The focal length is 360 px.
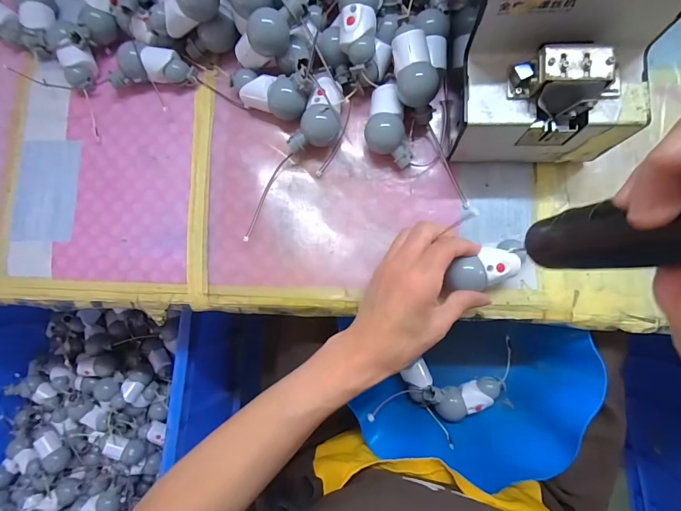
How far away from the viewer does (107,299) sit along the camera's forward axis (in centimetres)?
36.9

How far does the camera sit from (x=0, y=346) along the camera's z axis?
0.64 metres

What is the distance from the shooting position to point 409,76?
0.990ft

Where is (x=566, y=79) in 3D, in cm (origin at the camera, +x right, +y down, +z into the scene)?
(15.0, -11.7, 23.6)

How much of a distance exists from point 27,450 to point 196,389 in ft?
1.01

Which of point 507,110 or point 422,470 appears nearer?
point 507,110

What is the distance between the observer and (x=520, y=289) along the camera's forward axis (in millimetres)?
329

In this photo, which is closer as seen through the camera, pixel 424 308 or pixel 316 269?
pixel 424 308

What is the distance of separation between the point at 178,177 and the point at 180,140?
0.04 meters

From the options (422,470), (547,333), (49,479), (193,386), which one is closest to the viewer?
(422,470)

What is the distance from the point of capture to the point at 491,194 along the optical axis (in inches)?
13.18

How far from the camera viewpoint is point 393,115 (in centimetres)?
32.0

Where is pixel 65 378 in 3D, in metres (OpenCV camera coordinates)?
(-0.443, 0.196, 0.586)

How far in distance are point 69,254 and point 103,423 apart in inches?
14.14

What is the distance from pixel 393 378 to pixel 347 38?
0.36 metres

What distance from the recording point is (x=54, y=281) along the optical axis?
35.8 cm

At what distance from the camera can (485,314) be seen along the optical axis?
0.33 meters

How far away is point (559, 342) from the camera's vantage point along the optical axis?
391mm

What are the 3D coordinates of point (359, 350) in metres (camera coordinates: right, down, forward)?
(0.015, 0.073, 0.281)

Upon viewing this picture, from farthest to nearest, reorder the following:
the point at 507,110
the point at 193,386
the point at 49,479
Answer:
1. the point at 49,479
2. the point at 193,386
3. the point at 507,110

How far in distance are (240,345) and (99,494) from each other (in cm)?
29.9

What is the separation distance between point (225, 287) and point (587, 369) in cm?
36.7

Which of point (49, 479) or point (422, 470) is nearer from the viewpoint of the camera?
point (422, 470)
